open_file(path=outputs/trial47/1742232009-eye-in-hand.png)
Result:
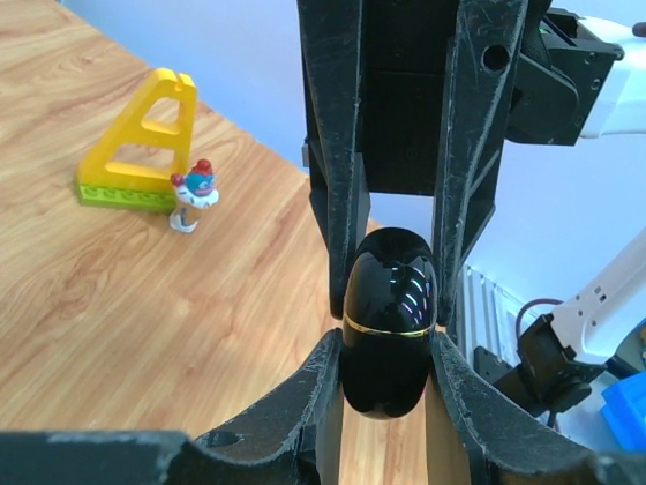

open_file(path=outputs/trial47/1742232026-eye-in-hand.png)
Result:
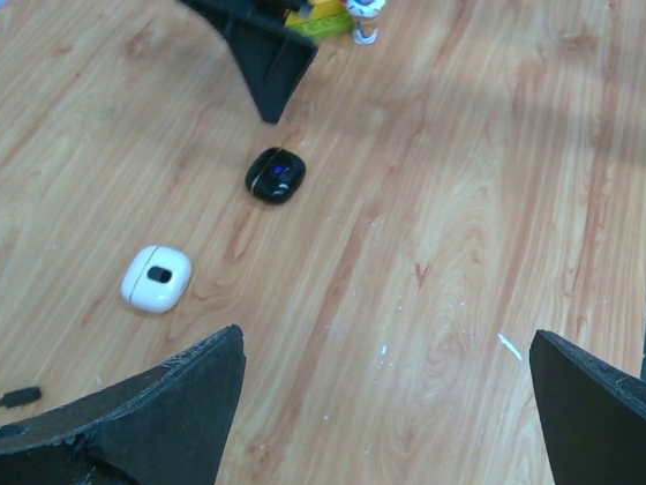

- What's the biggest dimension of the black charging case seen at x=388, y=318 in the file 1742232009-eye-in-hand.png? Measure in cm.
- 4.7 centimetres
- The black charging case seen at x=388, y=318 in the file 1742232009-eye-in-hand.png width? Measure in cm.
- 2.1 centimetres
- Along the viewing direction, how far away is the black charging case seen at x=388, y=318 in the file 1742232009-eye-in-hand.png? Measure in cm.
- 11.1 centimetres
